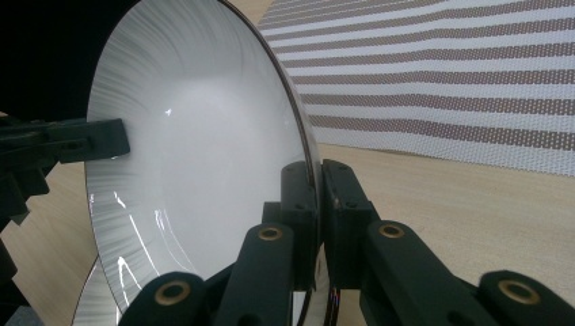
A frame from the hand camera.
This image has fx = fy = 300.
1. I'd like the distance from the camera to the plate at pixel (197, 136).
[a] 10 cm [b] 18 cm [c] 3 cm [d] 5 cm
b
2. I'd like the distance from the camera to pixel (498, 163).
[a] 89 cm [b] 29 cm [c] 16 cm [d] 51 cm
c
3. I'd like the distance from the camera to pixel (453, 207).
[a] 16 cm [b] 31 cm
a
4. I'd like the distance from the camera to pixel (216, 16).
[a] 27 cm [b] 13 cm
b
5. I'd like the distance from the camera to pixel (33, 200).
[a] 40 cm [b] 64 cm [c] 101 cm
a
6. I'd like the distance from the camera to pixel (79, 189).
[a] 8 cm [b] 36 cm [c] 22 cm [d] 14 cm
b
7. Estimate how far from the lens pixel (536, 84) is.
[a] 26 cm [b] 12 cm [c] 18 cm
c
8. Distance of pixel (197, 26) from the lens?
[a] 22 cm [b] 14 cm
b
